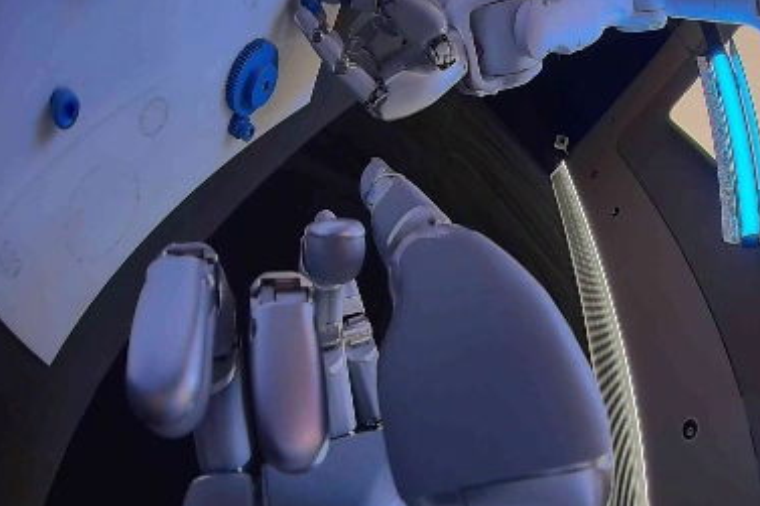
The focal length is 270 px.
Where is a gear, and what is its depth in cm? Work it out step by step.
Location: (250, 79)
Endpoints: (232, 112), (272, 46)
Size in the image = √((272 - 232)² + (112 - 46)²) = 77 px
Actual size ≈ 5.8 cm
Distance = focal length × actual size / size in the image = 270 × 5.8 / 77 = 20.3 cm
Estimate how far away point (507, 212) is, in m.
1.614
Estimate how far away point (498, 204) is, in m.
1.591
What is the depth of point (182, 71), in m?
0.129
